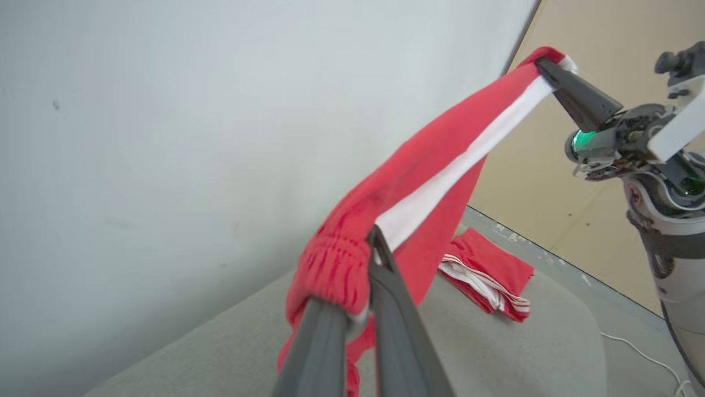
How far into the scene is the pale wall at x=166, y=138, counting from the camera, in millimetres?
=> 323
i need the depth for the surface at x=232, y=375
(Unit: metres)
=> 0.297
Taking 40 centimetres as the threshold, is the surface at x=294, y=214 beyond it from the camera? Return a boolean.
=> True
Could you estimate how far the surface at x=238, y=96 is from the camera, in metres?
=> 0.354
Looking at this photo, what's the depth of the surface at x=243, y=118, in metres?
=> 0.375
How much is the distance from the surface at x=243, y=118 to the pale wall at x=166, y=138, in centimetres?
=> 9.8
